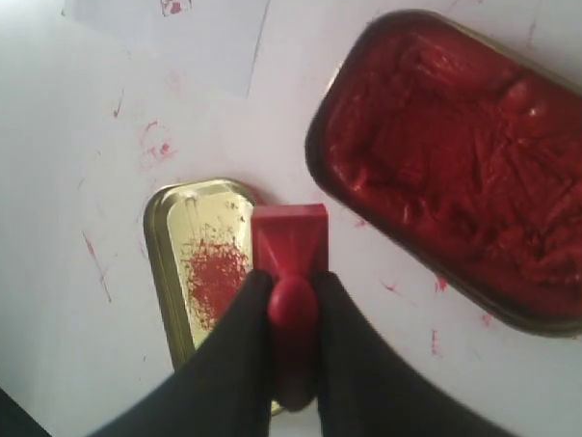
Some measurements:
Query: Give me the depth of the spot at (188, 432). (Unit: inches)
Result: 2.4 inches
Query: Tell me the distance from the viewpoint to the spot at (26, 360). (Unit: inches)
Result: 15.5 inches
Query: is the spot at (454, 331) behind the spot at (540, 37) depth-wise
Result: yes
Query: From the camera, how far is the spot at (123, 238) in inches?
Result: 11.9 inches
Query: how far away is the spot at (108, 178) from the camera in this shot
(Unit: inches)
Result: 11.8 inches
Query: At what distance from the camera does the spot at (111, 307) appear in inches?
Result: 12.7 inches
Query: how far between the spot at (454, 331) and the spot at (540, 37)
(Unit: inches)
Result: 4.8 inches
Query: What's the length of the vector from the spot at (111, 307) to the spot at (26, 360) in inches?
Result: 5.1 inches
